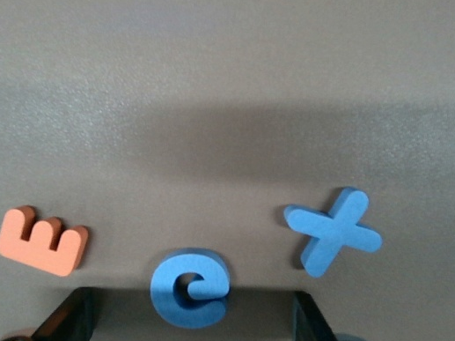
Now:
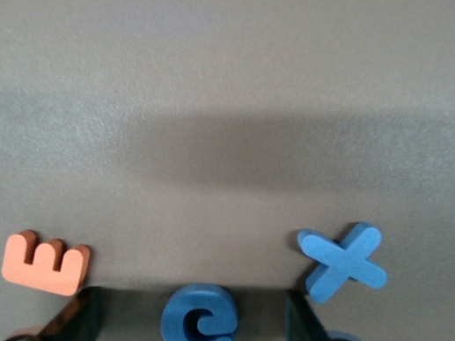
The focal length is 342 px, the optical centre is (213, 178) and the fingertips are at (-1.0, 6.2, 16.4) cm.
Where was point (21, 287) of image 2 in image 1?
[17, 264]
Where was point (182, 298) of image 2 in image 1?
[172, 260]
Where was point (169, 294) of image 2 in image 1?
[160, 262]
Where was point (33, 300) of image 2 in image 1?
[29, 284]
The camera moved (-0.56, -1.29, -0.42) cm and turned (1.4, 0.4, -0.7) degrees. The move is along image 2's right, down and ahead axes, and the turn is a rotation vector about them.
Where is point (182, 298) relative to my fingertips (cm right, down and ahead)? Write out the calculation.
In image 1: (172, 260)
Lens distortion: small
With the camera's turn undone = (172, 260) rotated by (-1.4, -0.4, 0.7) degrees = (168, 268)
Disparity in y = 268 - 298 = -30 px
Pixels from centre = 268 - 178 = 90 px
Depth = (focal length × move down - pixels from centre × move ahead) / disparity = (342 × (-1.29) - 90 × (-0.42)) / (-30) = (-441.18 - (-37.8)) / (-30) = -403.38 / (-30) = 13.4 cm
Right of the camera = (x - centre x) × depth / focal length = (182 - 213) × 13.4 / 342 = -1.2 cm
Down from the camera = (y - centre y) × depth / focal length = (298 - 178) × 13.4 / 342 = 4.7 cm
From the fingertips = (right, down, depth) - fingertips = (-1.2, 4.7, 13.4) - (-1.0, 6.2, 16.4) = (-0.2, -1.5, -3.0) cm
Between the fingers? maybe
